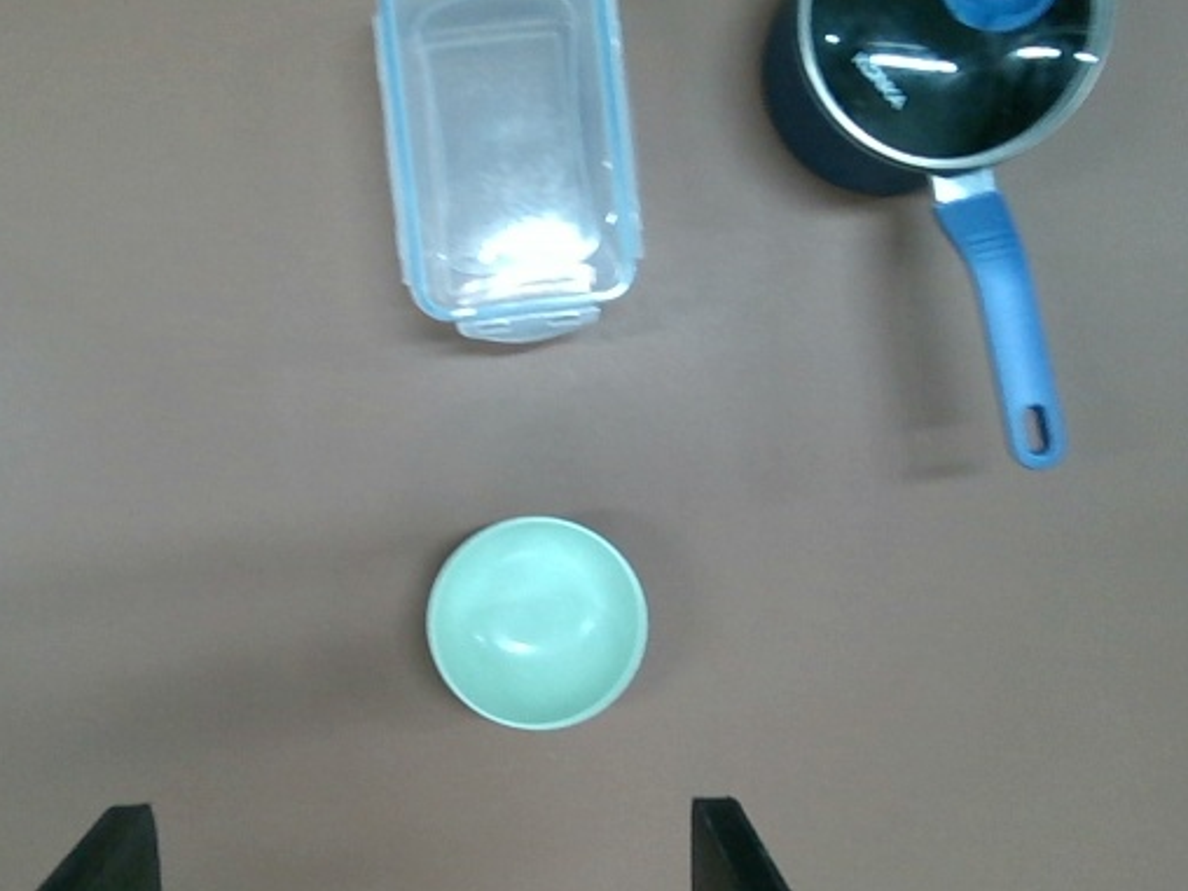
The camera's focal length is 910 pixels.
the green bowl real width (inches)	5.6
